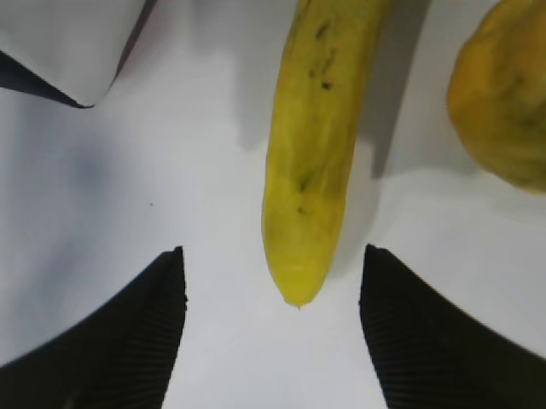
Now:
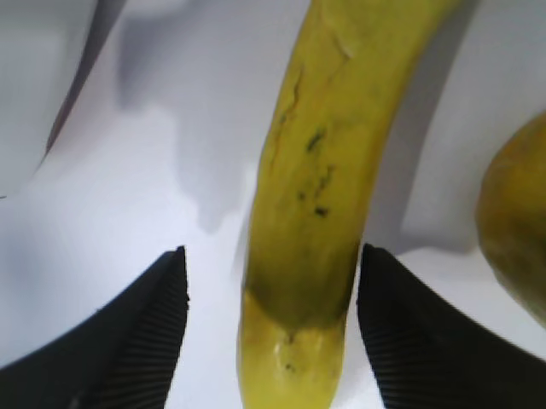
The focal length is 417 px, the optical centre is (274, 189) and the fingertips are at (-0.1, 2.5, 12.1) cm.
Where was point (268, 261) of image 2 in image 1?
[286, 128]
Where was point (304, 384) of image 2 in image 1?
[313, 225]
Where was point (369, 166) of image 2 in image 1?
[364, 52]
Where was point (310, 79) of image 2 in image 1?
out of view
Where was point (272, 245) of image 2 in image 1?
[290, 114]
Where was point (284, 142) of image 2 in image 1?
[300, 34]
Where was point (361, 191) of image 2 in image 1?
[357, 71]
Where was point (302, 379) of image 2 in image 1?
[311, 221]
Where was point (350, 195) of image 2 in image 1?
[349, 73]
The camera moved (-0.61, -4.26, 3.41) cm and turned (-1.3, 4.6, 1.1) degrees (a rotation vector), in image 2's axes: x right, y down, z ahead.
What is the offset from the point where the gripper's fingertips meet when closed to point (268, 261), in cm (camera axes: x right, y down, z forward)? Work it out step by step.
In image 1: (286, 128)
Lens distortion: small
Without the rotation = (286, 128) rotated by (1.3, -4.6, -1.1) degrees = (251, 118)
Parallax in y = 118 - 261 = -143 px
Pixels from centre = 118 - 189 = -71 px
Depth = (focal length * move down - pixels from centre * move ahead) / parallax = (417 * (-4.26) - (-71) * 3.41) / (-143) = (-1776.42 - (-242.11)) / (-143) = -1534.31 / (-143) = 10.7 cm
Right of the camera = (x - centre x) * depth / focal length = (268 - 274) * 10.7 / 417 = -0.2 cm
Down from the camera = (y - centre y) * depth / focal length = (261 - 189) * 10.7 / 417 = 1.8 cm
Offset = (right, down, depth) - fingertips = (-0.2, 1.8, 10.7) - (-0.1, 2.5, 12.1) = (-0.1, -0.7, -1.4) cm
Between the fingers? maybe
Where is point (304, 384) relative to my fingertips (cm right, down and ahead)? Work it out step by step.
In image 1: (313, 225)
Lens distortion: small
Without the rotation = (313, 225) rotated by (1.3, -4.6, -1.1) degrees = (280, 215)
Parallax in y = 215 - 384 = -169 px
Pixels from centre = 215 - 189 = 26 px
Depth = (focal length * move down - pixels from centre * move ahead) / parallax = (417 * (-4.26) - 26 * 3.41) / (-169) = (-1776.42 - 88.66) / (-169) = -1865.08 / (-169) = 11.0 cm
Right of the camera = (x - centre x) * depth / focal length = (304 - 274) * 11.0 / 417 = 0.8 cm
Down from the camera = (y - centre y) * depth / focal length = (384 - 189) * 11.0 / 417 = 5.1 cm
Offset = (right, down, depth) - fingertips = (0.8, 5.1, 11.0) - (-0.1, 2.5, 12.1) = (0.9, 2.6, -1.1) cm
Between the fingers? no
